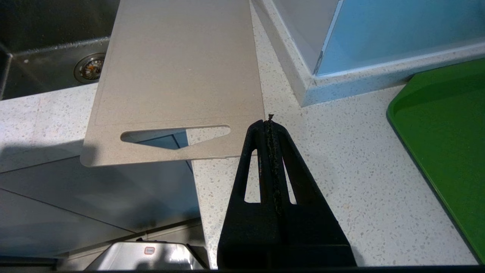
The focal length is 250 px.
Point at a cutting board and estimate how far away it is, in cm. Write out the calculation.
Position in the image: (178, 64)
Opposite edges: (99, 83), (259, 83)
Size in the image = 259 - 99 = 160 px
Physical size: about 25.3 cm
Depth = focal length * physical size / size in the image = 250 * 25.3 / 160 = 39.5 cm
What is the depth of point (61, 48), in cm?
71.8
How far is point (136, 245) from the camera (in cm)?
82.1
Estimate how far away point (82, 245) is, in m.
0.908
